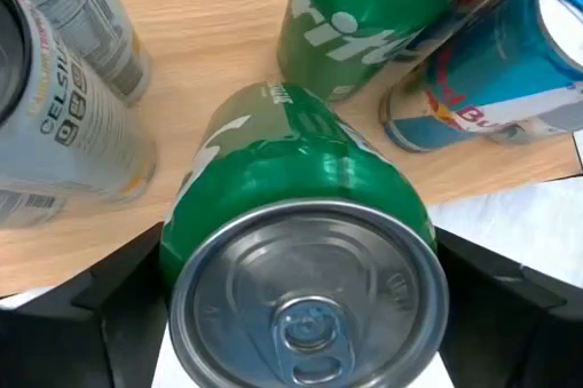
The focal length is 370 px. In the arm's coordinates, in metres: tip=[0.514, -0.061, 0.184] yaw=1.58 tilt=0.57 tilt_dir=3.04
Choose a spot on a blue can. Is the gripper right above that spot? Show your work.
Blue can: at (514, 69)
Spot straight below the gripper: (286, 243)
Offset right in the image ≈ 0.091 m
Offset up in the image ≈ 0.066 m
Image right, in the arm's axes = (cos(yaw), sin(yaw)) = (cos(1.58), sin(1.58)) = (-0.009, 1.000)
Image up, in the arm's axes = (-sin(yaw), cos(yaw)) = (-1.000, -0.009)
Move = offset right × image right + offset up × image up = 0.091 × (-0.009, 1.000) + 0.066 × (-1.000, -0.009) = (-0.067, 0.090) m
Target = tip + move = (0.514, -0.061) + (-0.067, 0.090) = (0.447, 0.029) m
Distance to move = √((-0.067)² + 0.090²) = 0.112 m
Lined up (within 0.02 m)? 0.112 ≥ 0.02, so no
